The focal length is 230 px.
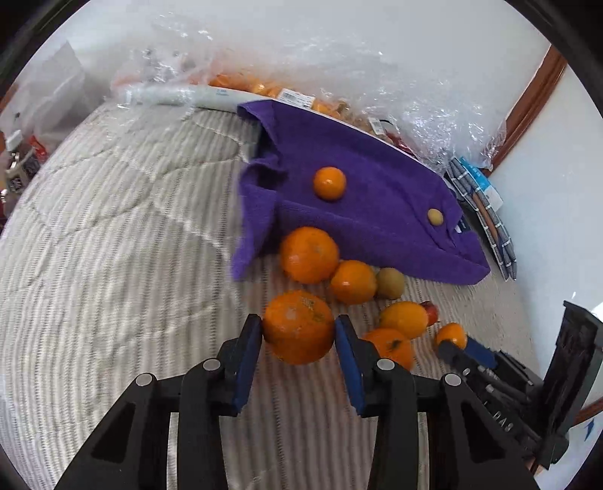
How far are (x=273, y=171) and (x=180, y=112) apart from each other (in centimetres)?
19.3

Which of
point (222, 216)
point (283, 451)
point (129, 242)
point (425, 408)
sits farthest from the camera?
point (222, 216)

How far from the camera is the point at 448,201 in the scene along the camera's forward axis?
0.323 metres

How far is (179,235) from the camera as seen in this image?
0.498 ft

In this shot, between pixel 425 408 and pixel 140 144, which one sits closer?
pixel 425 408

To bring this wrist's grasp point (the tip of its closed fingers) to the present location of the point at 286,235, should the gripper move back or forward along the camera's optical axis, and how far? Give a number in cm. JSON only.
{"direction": "forward", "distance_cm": 2.8}

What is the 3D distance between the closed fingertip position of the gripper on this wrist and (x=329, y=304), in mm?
43

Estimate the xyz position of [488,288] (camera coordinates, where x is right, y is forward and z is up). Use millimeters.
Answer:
(319, 288, -46)

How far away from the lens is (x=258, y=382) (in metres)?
0.119

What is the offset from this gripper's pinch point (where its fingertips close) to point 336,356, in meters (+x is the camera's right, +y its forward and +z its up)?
(0.026, 0.015, -0.030)

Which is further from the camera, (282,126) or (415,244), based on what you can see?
(282,126)

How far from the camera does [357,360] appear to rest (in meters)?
0.079

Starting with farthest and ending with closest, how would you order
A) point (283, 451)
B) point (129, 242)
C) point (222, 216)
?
1. point (222, 216)
2. point (129, 242)
3. point (283, 451)

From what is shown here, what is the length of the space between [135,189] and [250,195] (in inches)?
4.49

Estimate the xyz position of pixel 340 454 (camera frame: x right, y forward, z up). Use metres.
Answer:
(0.027, 0.108, -0.123)

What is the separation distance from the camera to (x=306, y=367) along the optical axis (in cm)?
13.5

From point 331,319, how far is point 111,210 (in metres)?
0.182

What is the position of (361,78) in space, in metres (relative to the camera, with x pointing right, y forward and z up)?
(0.123, 0.330, 0.351)

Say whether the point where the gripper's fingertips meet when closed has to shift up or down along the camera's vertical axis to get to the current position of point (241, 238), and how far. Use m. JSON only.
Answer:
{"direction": "up", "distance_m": 0.052}

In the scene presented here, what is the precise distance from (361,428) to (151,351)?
14.1cm

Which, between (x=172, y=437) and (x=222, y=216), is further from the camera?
(x=222, y=216)

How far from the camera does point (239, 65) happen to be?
0.296 meters

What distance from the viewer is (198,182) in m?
0.184

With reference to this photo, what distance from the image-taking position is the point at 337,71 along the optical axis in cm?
31.9

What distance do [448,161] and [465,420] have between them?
0.508 meters

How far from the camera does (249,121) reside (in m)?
0.272

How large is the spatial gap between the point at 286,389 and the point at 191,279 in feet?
0.300
